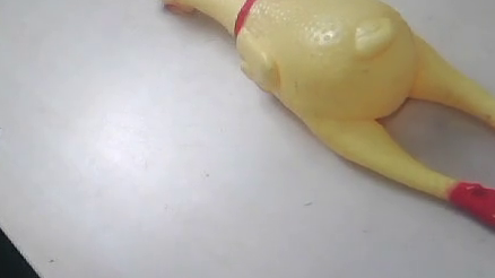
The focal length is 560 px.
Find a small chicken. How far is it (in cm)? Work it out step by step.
Pixel: (333, 52)
Opposite edges: (305, 122), (393, 10)
Apparent size = sqrt((393 - 305)^2 + (122 - 10)^2) = 142 px
Actual size ≈ 8.6 cm
Depth = focal length * actual size / apparent size = 560 * 8.6 / 142 = 33.9 cm
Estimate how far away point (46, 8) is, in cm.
58.8
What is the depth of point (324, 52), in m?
0.336
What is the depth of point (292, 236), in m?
0.362
